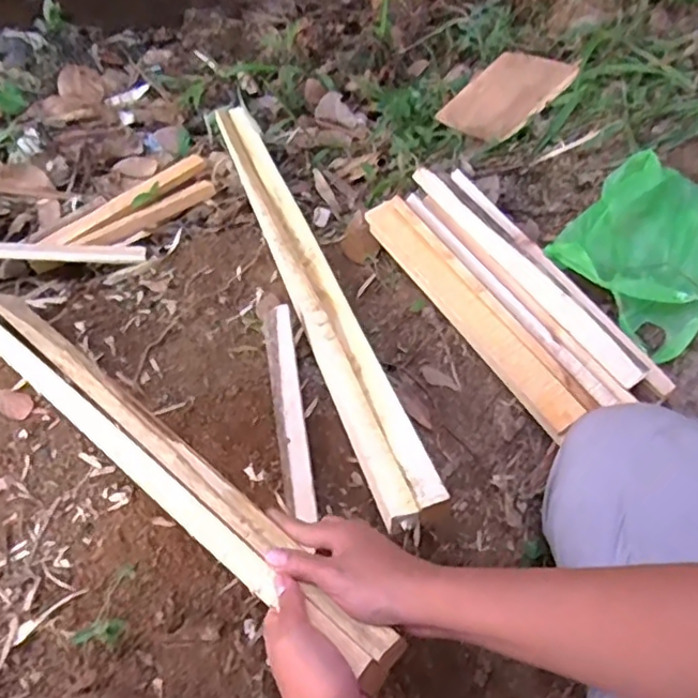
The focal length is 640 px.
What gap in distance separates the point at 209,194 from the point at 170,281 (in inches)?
11.51

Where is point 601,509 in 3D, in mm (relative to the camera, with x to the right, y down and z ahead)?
(229, 145, 578)

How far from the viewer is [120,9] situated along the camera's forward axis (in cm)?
189.9

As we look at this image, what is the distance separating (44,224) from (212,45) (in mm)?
697

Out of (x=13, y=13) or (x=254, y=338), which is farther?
(x=13, y=13)

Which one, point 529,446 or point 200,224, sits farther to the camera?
point 200,224

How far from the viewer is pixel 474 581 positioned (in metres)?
0.47

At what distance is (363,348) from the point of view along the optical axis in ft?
2.47

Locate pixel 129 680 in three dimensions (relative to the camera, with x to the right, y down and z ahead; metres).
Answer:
(-0.233, 0.351, 0.673)

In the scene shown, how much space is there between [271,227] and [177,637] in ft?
1.85

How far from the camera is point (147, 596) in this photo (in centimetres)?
69.7

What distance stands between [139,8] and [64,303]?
4.458 ft

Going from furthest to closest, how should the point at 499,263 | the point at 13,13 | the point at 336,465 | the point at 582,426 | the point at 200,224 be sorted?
1. the point at 13,13
2. the point at 200,224
3. the point at 499,263
4. the point at 336,465
5. the point at 582,426

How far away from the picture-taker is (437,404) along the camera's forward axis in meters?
0.75

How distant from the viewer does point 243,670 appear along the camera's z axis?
66.7 cm

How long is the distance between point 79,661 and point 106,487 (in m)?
0.18

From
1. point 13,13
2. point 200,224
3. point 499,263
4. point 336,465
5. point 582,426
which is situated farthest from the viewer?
point 13,13

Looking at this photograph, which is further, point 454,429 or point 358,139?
point 358,139

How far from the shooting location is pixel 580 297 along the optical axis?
765mm

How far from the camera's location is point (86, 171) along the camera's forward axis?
126.4 centimetres

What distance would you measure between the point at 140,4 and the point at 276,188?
1259mm

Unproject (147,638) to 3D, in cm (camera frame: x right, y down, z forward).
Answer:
(-21.9, 31.4, 68.9)

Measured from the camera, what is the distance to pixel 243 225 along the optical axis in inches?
40.77
